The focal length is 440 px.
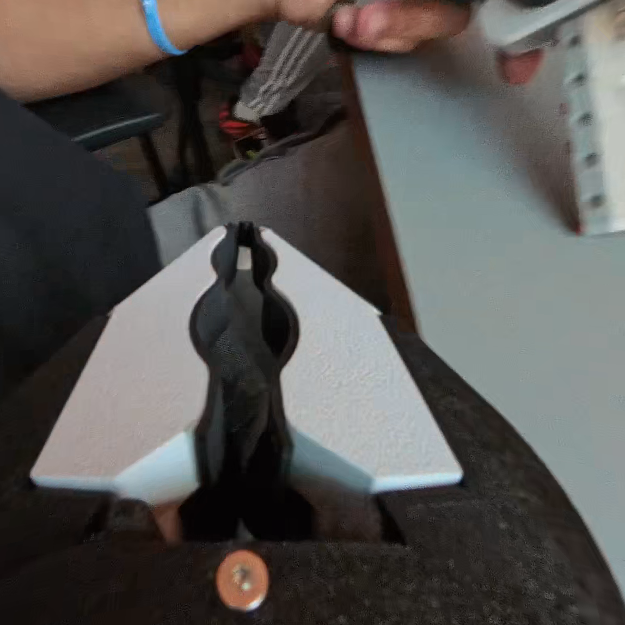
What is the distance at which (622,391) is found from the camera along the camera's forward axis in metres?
0.155

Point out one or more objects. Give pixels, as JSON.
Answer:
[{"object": "small white-and-black pin", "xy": [243, 252]}]

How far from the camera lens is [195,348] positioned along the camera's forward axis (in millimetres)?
85

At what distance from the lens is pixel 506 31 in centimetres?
18.5

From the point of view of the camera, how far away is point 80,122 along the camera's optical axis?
0.974 ft

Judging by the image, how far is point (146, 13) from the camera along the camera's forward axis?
236 mm

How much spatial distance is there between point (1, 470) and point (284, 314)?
0.059 metres

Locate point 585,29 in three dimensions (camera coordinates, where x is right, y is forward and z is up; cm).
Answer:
(10.1, 17.7, 10.9)

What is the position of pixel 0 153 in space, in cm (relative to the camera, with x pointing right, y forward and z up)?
(-16.1, 19.6, 8.1)

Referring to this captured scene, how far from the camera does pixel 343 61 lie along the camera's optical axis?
0.260m

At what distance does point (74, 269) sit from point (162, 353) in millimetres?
158

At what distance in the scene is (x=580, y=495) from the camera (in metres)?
0.140

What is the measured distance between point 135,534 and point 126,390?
1.02 inches

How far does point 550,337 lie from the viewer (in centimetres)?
16.4
